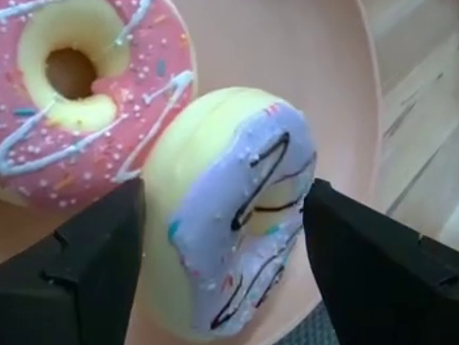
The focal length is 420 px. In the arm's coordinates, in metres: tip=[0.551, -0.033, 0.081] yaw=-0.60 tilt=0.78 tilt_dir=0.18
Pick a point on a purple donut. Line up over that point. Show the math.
Purple donut: pixel (234, 224)
Going straight down, the gripper lands at: (231, 203)
Offset right in the picture: about 0.001 m
Offset up in the picture: about -0.005 m
Picture right, in the arm's axes = (cos(yaw), sin(yaw)) = (cos(-0.60), sin(-0.60)) = (0.825, -0.565)
Picture up, in the arm's axes = (-sin(yaw), cos(yaw)) = (0.565, 0.825)
Move = offset right * picture right + offset up * picture up = 0.001 * (0.825, -0.565) + (-0.005) * (0.565, 0.825) = (-0.002, -0.005) m
Target = tip + move = (0.551, -0.033) + (-0.002, -0.005) = (0.549, -0.038) m
Distance to move = sqrt((-0.002)^2 + (-0.005)^2) = 0.005 m
Lined up before moving (within 0.02 m)? 0.005 < 0.02, so yes
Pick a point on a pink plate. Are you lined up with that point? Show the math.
Pink plate: pixel (333, 47)
Going straight down, the gripper lands at: (231, 203)
Offset right in the picture: about 0.090 m
Offset up in the picture: about 0.072 m
Picture right, in the arm's axes = (cos(yaw), sin(yaw)) = (cos(-0.60), sin(-0.60)) = (0.825, -0.565)
Picture up, in the arm's axes = (-sin(yaw), cos(yaw)) = (0.565, 0.825)
Move = offset right * picture right + offset up * picture up = 0.090 * (0.825, -0.565) + 0.072 * (0.565, 0.825) = (0.115, 0.009) m
Target = tip + move = (0.551, -0.033) + (0.115, 0.009) = (0.666, -0.024) m
Distance to move = sqrt(0.115^2 + 0.009^2) = 0.115 m
Lined up (within 0.02 m)? 0.115 >= 0.02, so no
